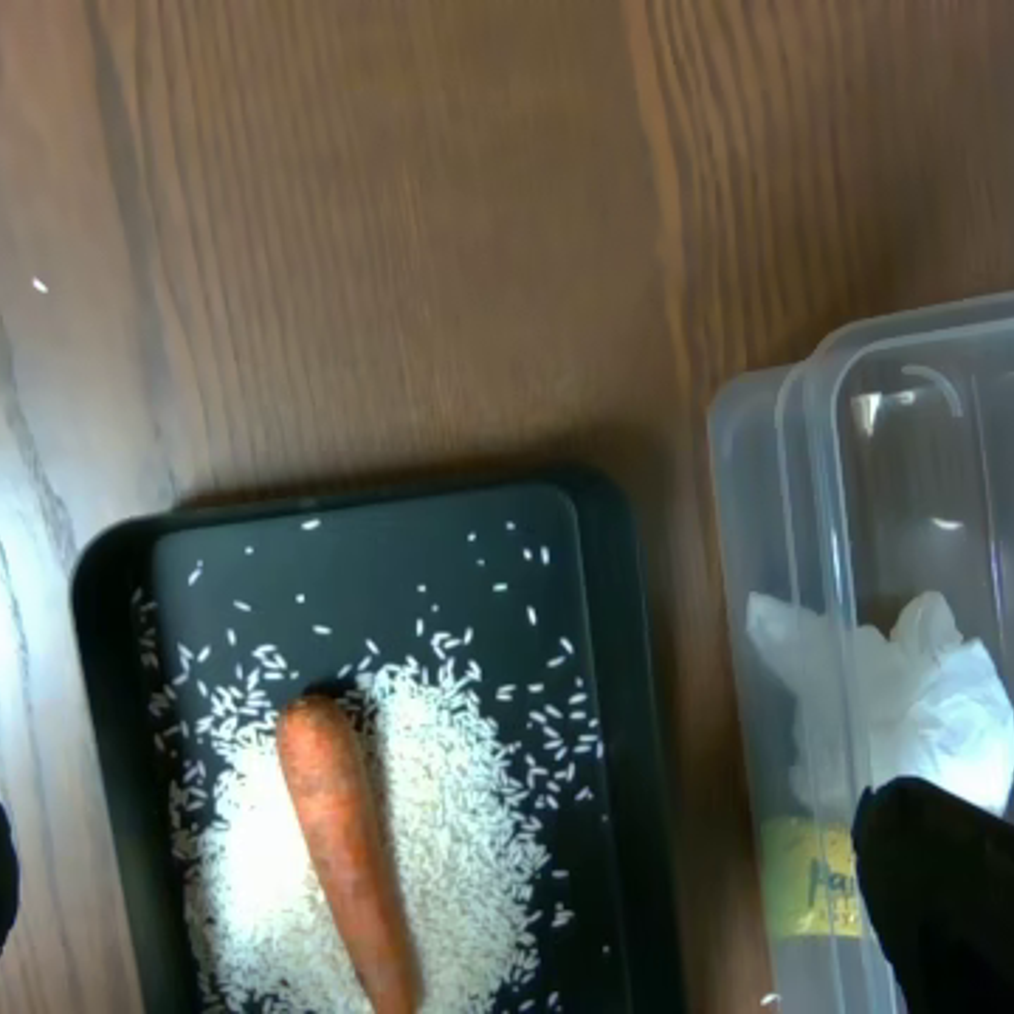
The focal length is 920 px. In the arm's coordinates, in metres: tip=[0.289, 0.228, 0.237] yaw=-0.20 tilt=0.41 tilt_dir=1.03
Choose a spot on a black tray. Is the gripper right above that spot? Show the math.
Black tray: at (381, 545)
Going straight down, the gripper lands at: (331, 550)
Gap right in the image ≈ 0.018 m
Gap up in the image ≈ 0.003 m
Image right, in the arm's axes = (cos(yaw), sin(yaw)) = (cos(-0.20), sin(-0.20)) = (0.980, -0.199)
Image up, in the arm's axes = (-sin(yaw), cos(yaw)) = (0.199, 0.980)
Move = gap right × image right + gap up × image up = 0.018 × (0.980, -0.199) + 0.003 × (0.199, 0.980) = (0.018, -0.001) m
Target = tip + move = (0.289, 0.228) + (0.018, -0.001) = (0.307, 0.227) m
Distance to move = √(0.018² + (-0.001)²) = 0.018 m
Lined up (within 0.02 m)? 0.018 < 0.02, so yes
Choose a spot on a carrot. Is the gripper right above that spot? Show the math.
Carrot: at (319, 750)
Going straight down, the gripper lands at: (331, 550)
Gap right in the image ≈ -0.005 m
Gap up in the image ≈ -0.067 m
Image right, in the arm's axes = (cos(yaw), sin(yaw)) = (cos(-0.20), sin(-0.20)) = (0.980, -0.199)
Image up, in the arm's axes = (-sin(yaw), cos(yaw)) = (0.199, 0.980)
Move = gap right × image right + gap up × image up = -0.005 × (0.980, -0.199) + (-0.067) × (0.199, 0.980) = (-0.018, -0.065) m
Target = tip + move = (0.289, 0.228) + (-0.018, -0.065) = (0.271, 0.163) m
Distance to move = √((-0.018)² + (-0.065)²) = 0.067 m
Lined up (within 0.02 m)? 0.067 ≥ 0.02, so no
